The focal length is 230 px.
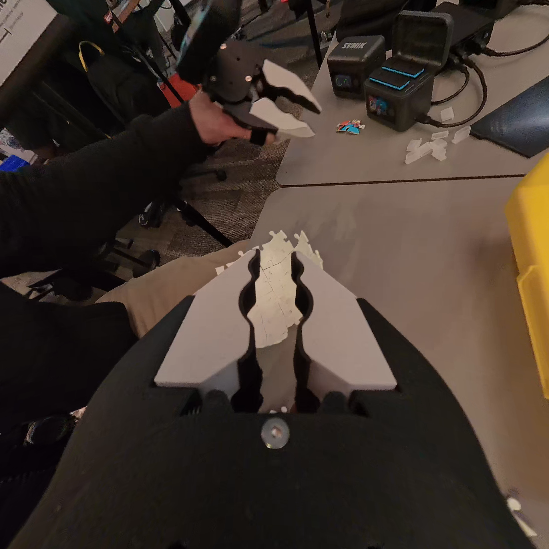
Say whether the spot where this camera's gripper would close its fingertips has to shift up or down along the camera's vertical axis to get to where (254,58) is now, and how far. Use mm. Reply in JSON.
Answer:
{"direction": "up", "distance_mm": 250}

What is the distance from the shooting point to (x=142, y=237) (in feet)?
6.046

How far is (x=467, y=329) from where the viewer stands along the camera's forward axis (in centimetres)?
18.9

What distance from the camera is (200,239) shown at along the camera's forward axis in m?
1.510

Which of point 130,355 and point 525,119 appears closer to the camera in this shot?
point 130,355

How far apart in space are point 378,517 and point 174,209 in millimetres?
2006

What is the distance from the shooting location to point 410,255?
0.761ft

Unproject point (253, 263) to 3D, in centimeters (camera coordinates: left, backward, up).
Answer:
(1.1, -11.9, 0.6)

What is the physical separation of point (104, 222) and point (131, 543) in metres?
0.416

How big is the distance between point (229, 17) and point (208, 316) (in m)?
0.266

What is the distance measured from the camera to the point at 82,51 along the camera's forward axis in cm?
91.0

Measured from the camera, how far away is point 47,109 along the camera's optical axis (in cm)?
105.8

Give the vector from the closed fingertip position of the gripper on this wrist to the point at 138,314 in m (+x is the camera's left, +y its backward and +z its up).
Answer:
(0.224, -0.225, -0.080)

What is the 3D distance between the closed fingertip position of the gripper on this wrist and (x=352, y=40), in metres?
0.388

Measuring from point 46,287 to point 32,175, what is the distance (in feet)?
6.469

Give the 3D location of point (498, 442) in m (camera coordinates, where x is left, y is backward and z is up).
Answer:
(-0.154, -0.158, -0.115)

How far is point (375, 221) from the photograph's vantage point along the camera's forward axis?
0.862ft

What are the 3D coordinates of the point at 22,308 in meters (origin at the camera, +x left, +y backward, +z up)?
(0.285, -0.260, -0.039)

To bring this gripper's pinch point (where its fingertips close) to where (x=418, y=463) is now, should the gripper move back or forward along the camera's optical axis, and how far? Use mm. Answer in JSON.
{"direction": "back", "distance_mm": 107}

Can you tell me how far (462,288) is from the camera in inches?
7.94

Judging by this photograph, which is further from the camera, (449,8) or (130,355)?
(449,8)

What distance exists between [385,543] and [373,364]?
0.037m

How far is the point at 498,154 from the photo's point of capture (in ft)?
0.796

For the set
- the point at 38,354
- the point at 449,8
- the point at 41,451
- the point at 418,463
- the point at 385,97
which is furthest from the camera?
the point at 449,8

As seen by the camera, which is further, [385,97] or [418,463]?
[385,97]

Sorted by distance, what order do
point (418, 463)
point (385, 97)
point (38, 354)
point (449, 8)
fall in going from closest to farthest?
1. point (418, 463)
2. point (38, 354)
3. point (385, 97)
4. point (449, 8)

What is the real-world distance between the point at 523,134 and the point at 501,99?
0.206ft
